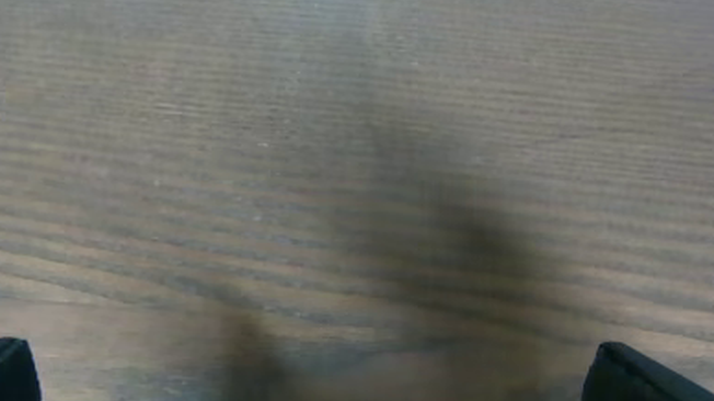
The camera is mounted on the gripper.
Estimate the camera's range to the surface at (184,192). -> About 21.0 centimetres from the camera.
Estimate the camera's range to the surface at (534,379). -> About 18.9 centimetres from the camera.
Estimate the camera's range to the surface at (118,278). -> About 19.4 centimetres from the camera.
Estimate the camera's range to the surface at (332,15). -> About 25.4 centimetres from the camera.
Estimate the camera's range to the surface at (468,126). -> About 23.1 centimetres from the camera.
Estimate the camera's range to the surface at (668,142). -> About 23.3 centimetres from the camera.
